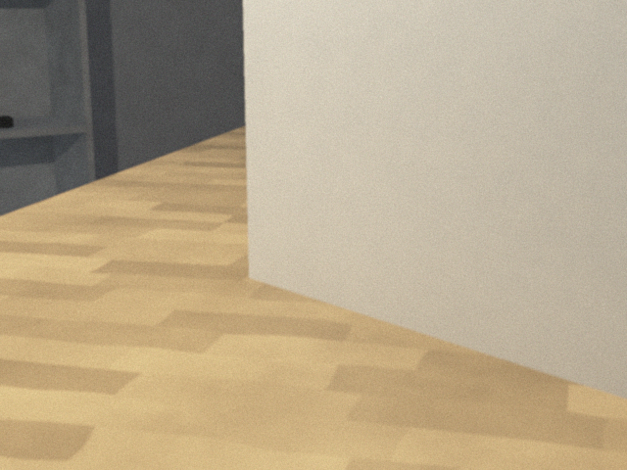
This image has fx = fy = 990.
(1) In this photo, does the surface at (406, 250) lie less than 32 inches from the point the shot was taken from? (Y/N)
Solution: Y
(2) the surface at (576, 335) further from lens than the surface at (39, 204)
(Y/N)
Solution: N
(3) What's the distance to the surface at (571, 223) from the camera position?
Solution: Looks like 11.5 inches.
(4) Estimate the camera's range to the surface at (243, 222).
Solution: About 20.4 inches from the camera.
(5) The surface at (602, 20) is how far from the camera?
Solution: It's about 10.8 inches away.
(6) Is the surface at (351, 303) in excess of 7 inches from the lens? (Y/N)
Solution: Y
